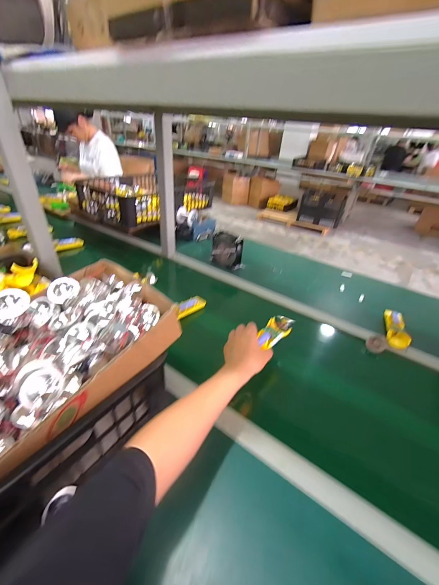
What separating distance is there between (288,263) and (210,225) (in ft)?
1.41

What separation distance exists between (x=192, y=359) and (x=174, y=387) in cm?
53.9

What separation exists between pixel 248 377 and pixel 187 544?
23.1 cm

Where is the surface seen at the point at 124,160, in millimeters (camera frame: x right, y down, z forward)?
(-897, -1247, 2468)

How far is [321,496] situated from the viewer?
0.40 m

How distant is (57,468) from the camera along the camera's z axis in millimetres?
340

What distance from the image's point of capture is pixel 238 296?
102.2 centimetres

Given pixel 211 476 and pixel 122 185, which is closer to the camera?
pixel 211 476

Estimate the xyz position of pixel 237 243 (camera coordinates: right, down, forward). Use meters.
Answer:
(0.064, -0.175, 0.942)

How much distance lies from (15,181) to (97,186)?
70.0 cm

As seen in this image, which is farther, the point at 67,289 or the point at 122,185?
the point at 122,185

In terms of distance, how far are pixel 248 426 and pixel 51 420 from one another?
1.119ft

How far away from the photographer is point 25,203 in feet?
1.95

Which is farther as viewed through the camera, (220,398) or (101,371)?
(220,398)

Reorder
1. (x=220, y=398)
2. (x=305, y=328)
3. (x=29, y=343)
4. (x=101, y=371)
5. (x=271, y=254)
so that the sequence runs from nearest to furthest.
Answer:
(x=101, y=371) < (x=220, y=398) < (x=29, y=343) < (x=305, y=328) < (x=271, y=254)

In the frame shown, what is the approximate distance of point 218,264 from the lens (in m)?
1.02

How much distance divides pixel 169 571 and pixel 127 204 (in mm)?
1035

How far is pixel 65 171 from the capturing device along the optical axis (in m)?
1.78

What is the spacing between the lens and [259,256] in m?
1.10

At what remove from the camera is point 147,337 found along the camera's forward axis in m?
0.38

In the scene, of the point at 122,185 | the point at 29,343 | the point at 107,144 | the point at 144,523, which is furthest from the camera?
the point at 107,144

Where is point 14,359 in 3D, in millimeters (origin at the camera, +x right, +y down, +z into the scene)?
(-271, 89, 346)

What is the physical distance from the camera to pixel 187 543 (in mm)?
348
